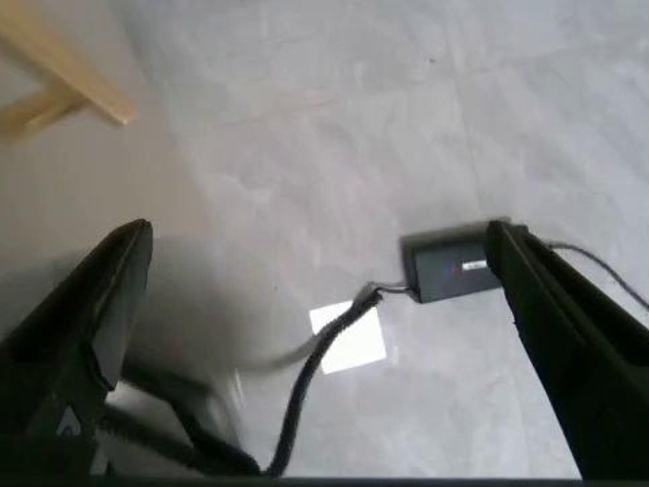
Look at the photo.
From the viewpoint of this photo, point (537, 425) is 80.9 cm away.
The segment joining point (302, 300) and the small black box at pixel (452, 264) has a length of 24.7 cm.
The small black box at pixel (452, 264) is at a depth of 72.4 cm.
